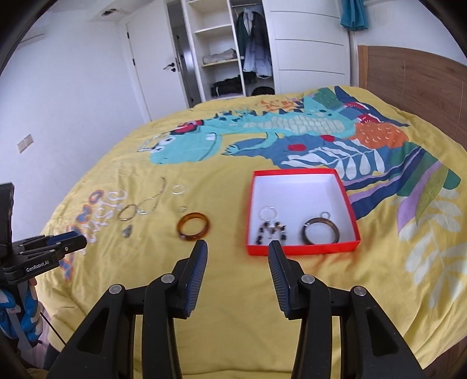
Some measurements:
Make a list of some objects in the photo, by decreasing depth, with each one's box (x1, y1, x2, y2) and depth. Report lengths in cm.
1. hanging jacket: [243, 12, 273, 78]; 122.6 cm
2. silver ring: [172, 185, 186, 195]; 49.5 cm
3. thin brown bracelet: [177, 212, 210, 241]; 40.5 cm
4. gray pendant: [122, 224, 133, 238]; 40.1 cm
5. red and white box: [246, 168, 360, 256]; 39.9 cm
6. dark bangle bracelet: [302, 217, 340, 245]; 31.0 cm

